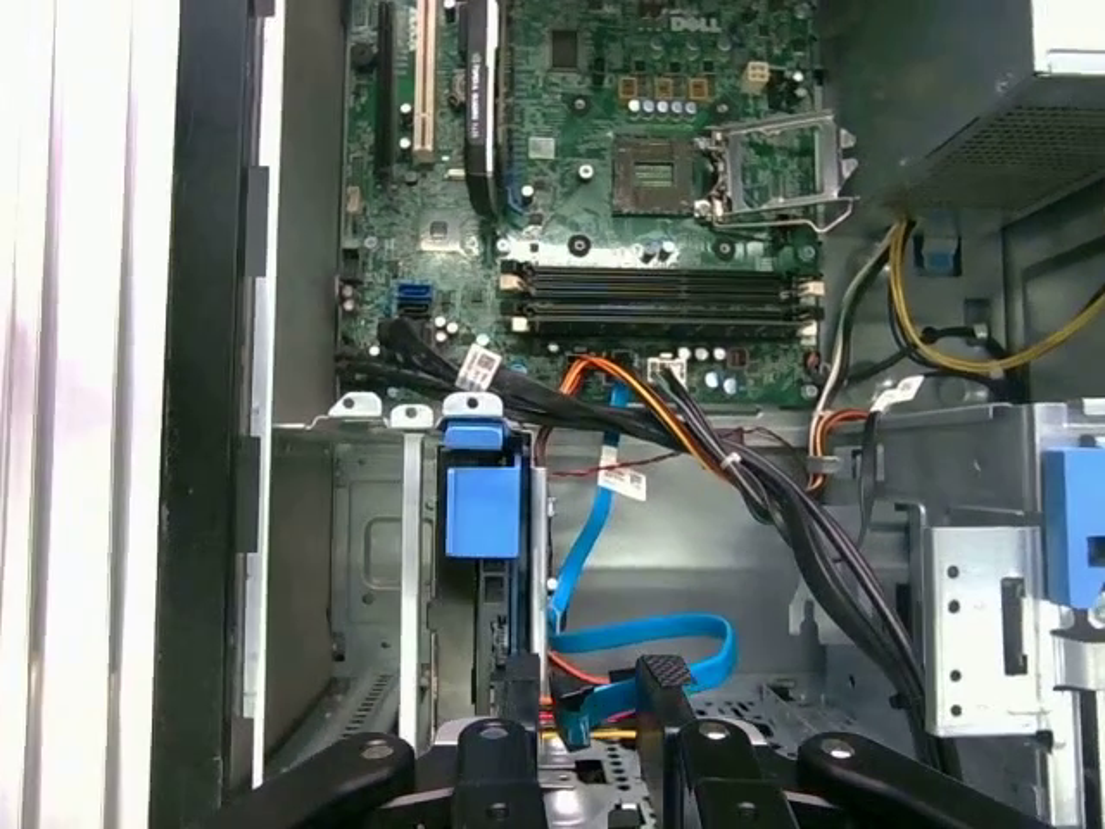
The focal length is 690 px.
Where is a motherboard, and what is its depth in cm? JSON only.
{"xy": [584, 177], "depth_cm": 34.8}
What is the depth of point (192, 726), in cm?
17.7
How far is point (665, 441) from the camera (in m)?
0.296
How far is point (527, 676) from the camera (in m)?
0.148
